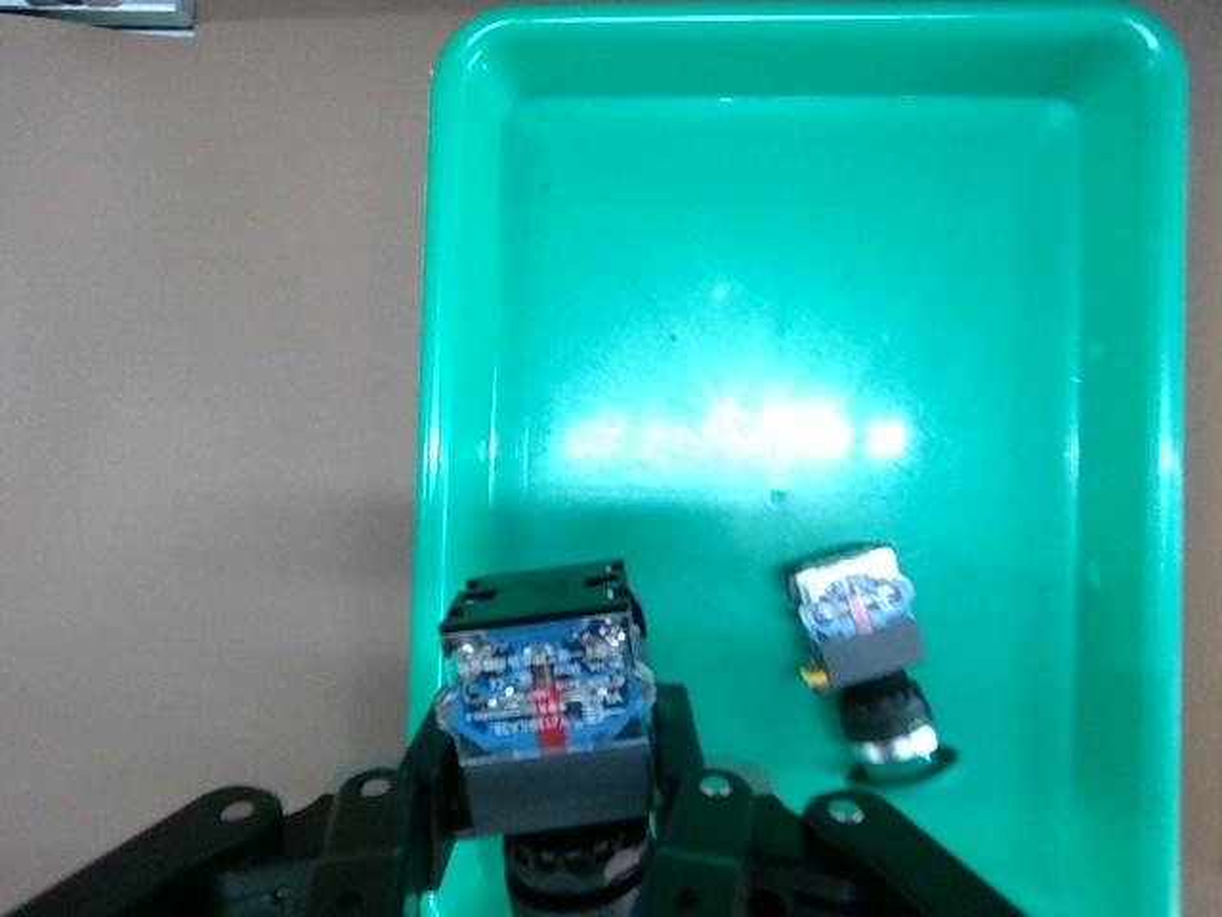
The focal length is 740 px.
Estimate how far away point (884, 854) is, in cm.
9.9
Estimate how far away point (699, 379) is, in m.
0.270
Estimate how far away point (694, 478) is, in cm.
26.9
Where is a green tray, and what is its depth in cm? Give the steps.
Location: (791, 281)
Edge pixels: (421, 453), (1179, 461)
Size in pixels = sqrt((1179 - 421)^2 + (461 - 453)^2) = 758 px
Actual size ≈ 24.9 cm
Distance = focal length * actual size / size in pixels = 740 * 24.9 / 758 = 24.3 cm
